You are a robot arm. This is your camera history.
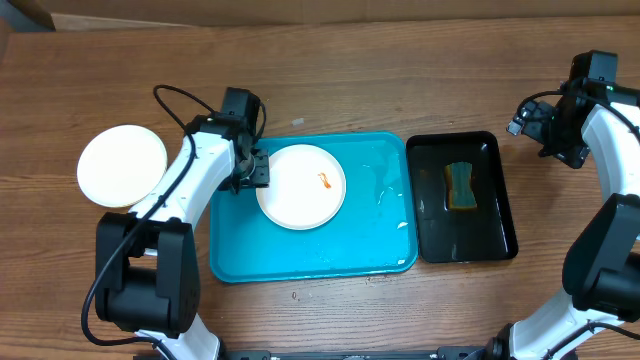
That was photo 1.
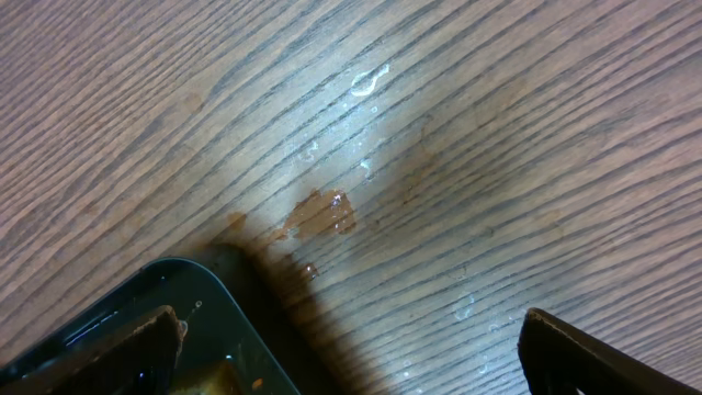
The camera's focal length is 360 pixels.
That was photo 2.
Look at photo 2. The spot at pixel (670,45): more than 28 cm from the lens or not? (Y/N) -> N.
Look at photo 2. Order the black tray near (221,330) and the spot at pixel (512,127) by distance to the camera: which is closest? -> The spot at pixel (512,127).
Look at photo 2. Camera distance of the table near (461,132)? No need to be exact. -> Around 17 cm.
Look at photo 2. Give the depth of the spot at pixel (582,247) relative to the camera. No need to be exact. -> Around 17 cm.
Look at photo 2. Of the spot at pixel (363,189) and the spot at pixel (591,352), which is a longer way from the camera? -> The spot at pixel (363,189).
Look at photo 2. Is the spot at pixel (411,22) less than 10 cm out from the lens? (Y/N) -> N.
